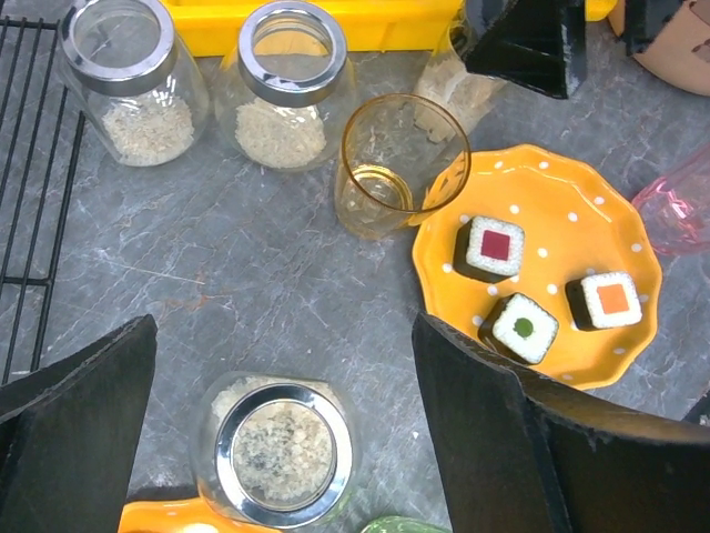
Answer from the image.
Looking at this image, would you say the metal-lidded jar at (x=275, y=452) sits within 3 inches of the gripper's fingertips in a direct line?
No
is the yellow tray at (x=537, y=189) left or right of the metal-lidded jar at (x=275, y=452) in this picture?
Right
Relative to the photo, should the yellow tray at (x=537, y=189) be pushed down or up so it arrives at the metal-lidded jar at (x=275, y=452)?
Down
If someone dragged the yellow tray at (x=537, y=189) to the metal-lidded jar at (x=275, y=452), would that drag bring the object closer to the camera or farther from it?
Closer
